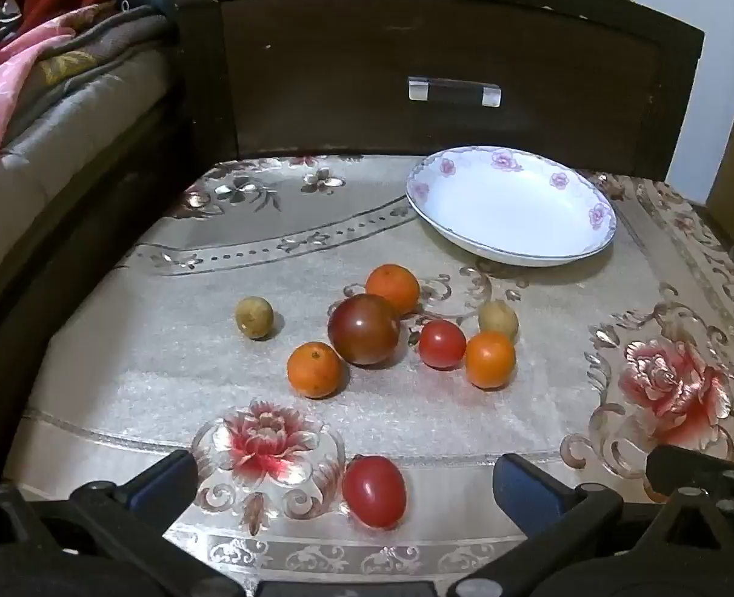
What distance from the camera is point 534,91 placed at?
1.326 feet

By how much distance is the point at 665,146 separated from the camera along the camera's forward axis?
0.417 metres

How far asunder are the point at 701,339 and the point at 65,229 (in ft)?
1.596

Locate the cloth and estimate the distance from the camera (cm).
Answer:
[147,355], 26.4 cm

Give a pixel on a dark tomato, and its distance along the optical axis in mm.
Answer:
(364,330), 250 mm

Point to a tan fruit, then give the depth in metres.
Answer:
(499, 319), 0.272 metres

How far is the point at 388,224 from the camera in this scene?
37.9cm

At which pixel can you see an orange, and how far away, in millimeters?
[393,290], 285 millimeters

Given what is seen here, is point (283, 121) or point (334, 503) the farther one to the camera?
point (283, 121)

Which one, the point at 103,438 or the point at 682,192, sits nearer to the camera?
the point at 103,438

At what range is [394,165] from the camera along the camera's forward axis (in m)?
0.448

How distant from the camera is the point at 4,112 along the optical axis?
0.198 meters

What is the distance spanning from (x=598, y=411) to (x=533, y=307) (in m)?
0.093

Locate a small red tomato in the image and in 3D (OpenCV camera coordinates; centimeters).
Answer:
(442, 344), at (4.3, 2.6, 25.6)

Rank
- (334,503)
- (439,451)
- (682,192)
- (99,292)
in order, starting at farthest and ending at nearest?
(682,192), (99,292), (439,451), (334,503)

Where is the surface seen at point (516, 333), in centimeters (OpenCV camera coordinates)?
(9.6, 2.1, 27.7)

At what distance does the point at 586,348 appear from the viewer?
0.279m

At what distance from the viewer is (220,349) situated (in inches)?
10.78

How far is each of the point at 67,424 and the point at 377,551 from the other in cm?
18.8

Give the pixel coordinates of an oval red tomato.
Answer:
(374, 492)

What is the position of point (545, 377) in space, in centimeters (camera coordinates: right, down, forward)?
(11.2, 4.7, 26.3)

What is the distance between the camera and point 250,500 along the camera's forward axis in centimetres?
20.1

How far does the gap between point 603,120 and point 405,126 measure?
8.58 inches
